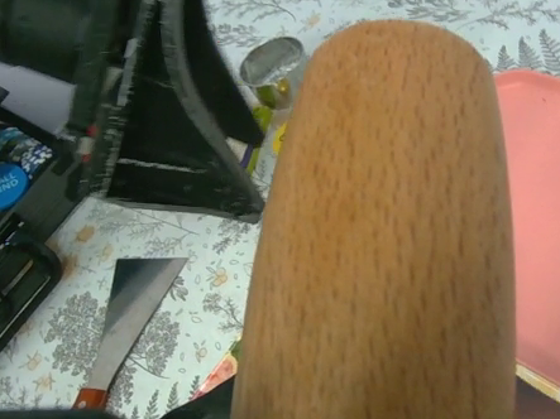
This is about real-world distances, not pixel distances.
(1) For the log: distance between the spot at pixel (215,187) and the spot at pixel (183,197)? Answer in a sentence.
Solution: Taking depth into account, the spot at pixel (215,187) and the spot at pixel (183,197) are 0.6 inches apart.
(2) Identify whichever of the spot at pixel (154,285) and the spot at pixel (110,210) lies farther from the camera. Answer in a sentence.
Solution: Given the spot at pixel (154,285) and the spot at pixel (110,210), the farther one from the lens is the spot at pixel (110,210).
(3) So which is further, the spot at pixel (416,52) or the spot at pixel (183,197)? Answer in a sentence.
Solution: Comparing the spot at pixel (416,52) with the spot at pixel (183,197), the object at greater depth is the spot at pixel (183,197).
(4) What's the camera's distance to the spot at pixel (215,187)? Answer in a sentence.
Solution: The distance from the camera to the spot at pixel (215,187) is 11.3 inches.
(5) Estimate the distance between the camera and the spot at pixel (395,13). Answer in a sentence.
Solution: The spot at pixel (395,13) has a depth from the camera of 22.5 inches.
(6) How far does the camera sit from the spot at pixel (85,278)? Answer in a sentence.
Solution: From the lens, the spot at pixel (85,278) is about 22.1 inches away.
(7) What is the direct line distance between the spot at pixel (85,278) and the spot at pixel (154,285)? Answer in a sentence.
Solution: The real-world distance between the spot at pixel (85,278) and the spot at pixel (154,285) is approximately 3.5 inches.
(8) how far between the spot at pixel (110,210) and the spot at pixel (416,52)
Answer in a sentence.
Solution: Measured in 3D, the distance from the spot at pixel (110,210) to the spot at pixel (416,52) is 22.3 inches.
